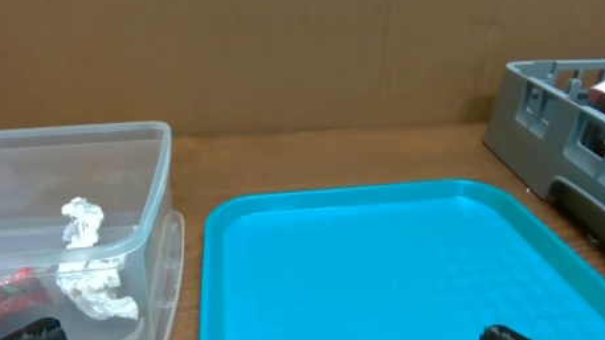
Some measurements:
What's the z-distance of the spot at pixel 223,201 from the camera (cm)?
Somewhere near 45.7 cm.
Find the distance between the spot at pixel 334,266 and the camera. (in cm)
I'd say 36.4 cm.
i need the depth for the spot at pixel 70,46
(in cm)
The camera is 54.1 cm from the spot at pixel 70,46.
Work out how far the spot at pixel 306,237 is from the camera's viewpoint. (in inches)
Its depth is about 15.7 in.
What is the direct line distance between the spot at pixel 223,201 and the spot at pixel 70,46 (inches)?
Roughly 11.8 in in a straight line.
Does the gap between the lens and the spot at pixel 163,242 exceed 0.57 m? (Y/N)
N
